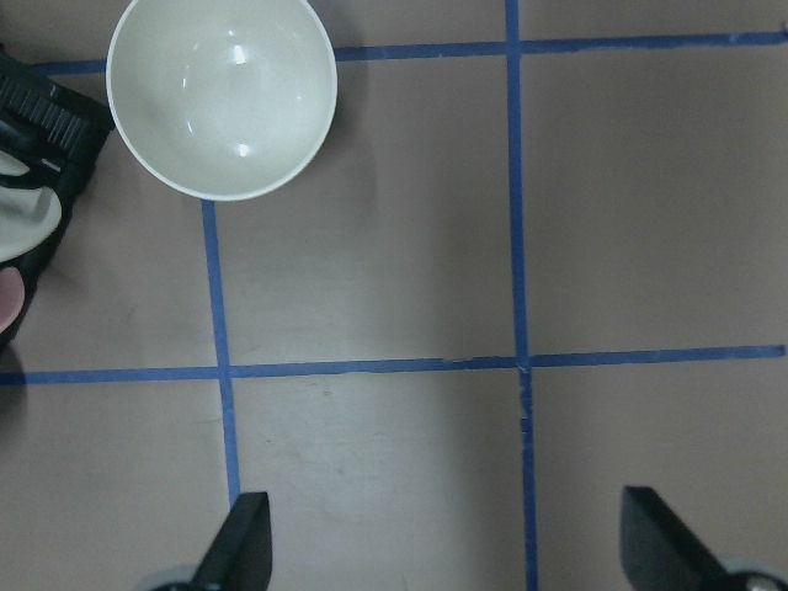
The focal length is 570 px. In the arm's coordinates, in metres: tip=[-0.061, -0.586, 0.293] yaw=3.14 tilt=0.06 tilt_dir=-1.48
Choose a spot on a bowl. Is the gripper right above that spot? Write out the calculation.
Bowl: pixel (223, 86)
Spot straight below the gripper: (418, 349)
Offset right in the picture: about -0.146 m
Offset up in the picture: about 0.207 m
Picture right, in the arm's axes = (cos(yaw), sin(yaw)) = (cos(3.14), sin(3.14)) = (-1.000, 0.002)
Picture up, in the arm's axes = (-sin(yaw), cos(yaw)) = (-0.002, -1.000)
Move = offset right * picture right + offset up * picture up = -0.146 * (-1.000, 0.002) + 0.207 * (-0.002, -1.000) = (0.146, -0.207) m
Goal = tip + move = (-0.061, -0.586) + (0.146, -0.207) = (0.085, -0.793) m
Length of the move = sqrt(0.146^2 + (-0.207)^2) = 0.253 m
Lined up (within 0.02 m)? 0.253 >= 0.02, so no
